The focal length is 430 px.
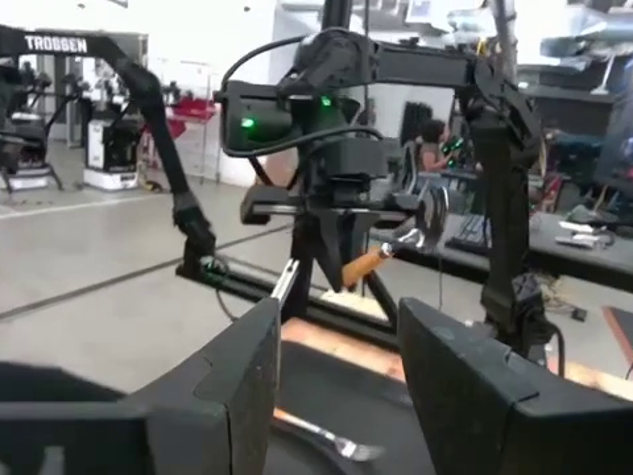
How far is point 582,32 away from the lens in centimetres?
514.3

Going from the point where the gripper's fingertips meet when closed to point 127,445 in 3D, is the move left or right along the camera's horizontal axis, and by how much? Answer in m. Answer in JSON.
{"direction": "left", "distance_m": 0.023}

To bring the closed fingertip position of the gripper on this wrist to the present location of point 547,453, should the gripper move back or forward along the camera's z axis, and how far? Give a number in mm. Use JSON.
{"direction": "back", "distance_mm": 55}

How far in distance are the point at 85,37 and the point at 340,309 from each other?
0.643m

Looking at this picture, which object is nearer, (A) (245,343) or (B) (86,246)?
(A) (245,343)

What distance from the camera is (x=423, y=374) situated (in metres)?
0.090

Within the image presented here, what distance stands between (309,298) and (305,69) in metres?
0.508

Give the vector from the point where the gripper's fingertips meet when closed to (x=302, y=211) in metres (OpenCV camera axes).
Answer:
(-0.020, -0.043, 0.292)

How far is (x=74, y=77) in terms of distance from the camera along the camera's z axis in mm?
5029

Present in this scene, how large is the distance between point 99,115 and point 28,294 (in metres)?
3.353

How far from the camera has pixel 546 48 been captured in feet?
17.230

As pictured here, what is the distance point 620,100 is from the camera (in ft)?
4.083

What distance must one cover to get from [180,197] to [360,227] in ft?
1.697

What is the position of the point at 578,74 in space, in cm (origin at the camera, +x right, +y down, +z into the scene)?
(316.9, -197.3, 523.7)

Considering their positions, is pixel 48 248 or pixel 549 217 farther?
pixel 48 248

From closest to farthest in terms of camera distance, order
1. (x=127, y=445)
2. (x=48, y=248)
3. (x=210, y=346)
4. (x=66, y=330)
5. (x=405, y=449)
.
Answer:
(x=127, y=445), (x=210, y=346), (x=405, y=449), (x=66, y=330), (x=48, y=248)

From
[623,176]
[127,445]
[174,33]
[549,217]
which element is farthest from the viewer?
[174,33]

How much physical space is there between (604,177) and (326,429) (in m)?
1.130

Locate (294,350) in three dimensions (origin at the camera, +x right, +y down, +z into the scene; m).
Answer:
(-0.034, 0.176, 0.662)

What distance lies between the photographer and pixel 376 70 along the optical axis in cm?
44.6

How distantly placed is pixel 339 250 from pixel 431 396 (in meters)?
0.311

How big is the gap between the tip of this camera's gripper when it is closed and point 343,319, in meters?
0.681

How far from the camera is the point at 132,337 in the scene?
2.226m

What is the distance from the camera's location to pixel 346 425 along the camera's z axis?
1.726 ft

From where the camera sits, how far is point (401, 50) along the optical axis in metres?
0.458

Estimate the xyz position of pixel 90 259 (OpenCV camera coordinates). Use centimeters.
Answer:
(-168.2, 16.2, 310.7)

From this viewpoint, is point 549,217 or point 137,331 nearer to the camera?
point 549,217
